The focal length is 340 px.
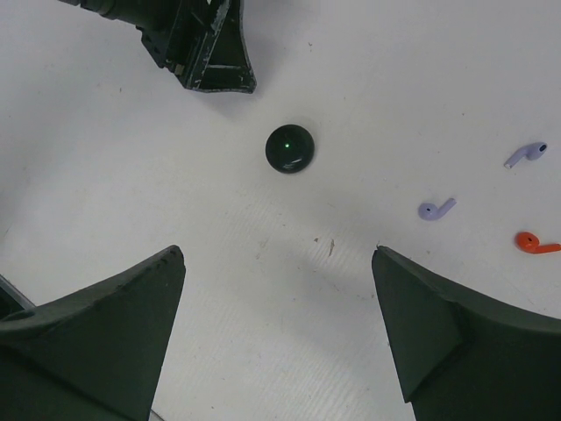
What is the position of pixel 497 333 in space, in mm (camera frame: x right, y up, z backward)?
(42, -23, -65)

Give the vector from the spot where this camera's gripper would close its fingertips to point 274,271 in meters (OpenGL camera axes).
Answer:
(-0.005, -0.039, -0.184)

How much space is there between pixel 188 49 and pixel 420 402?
27.4 cm

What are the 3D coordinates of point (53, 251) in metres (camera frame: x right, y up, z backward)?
(-0.271, -0.046, -0.402)

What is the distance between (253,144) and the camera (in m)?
0.360

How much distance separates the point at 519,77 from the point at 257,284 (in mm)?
309

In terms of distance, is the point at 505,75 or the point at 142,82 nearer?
the point at 505,75

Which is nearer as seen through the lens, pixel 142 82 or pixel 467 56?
pixel 467 56

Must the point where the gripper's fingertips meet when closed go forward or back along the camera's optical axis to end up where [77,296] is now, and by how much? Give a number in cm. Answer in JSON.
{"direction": "back", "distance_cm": 6.0}

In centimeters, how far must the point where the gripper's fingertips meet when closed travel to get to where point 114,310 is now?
7.5

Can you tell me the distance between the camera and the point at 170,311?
0.429 feet

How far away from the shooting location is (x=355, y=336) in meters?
0.306

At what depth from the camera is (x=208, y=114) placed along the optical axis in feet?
1.245

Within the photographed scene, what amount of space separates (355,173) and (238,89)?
0.138m

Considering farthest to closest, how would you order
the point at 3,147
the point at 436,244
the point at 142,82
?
the point at 3,147 > the point at 142,82 > the point at 436,244

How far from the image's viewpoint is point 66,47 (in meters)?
0.450

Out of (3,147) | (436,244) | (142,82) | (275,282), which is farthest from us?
(3,147)

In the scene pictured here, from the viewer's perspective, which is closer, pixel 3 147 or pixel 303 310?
pixel 303 310

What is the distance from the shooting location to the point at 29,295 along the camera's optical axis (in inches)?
15.81

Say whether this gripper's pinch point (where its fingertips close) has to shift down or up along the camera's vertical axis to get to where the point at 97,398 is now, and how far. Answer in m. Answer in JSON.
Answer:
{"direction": "down", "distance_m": 0.026}

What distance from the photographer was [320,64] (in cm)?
35.6

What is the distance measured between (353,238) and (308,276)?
2.20 inches

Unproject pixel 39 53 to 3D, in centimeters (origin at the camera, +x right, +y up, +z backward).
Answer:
(-33.0, 21.7, -46.1)

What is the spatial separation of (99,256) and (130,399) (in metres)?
0.332

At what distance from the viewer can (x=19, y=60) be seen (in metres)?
0.468

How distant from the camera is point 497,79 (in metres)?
0.311

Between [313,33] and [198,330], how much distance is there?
33.2cm
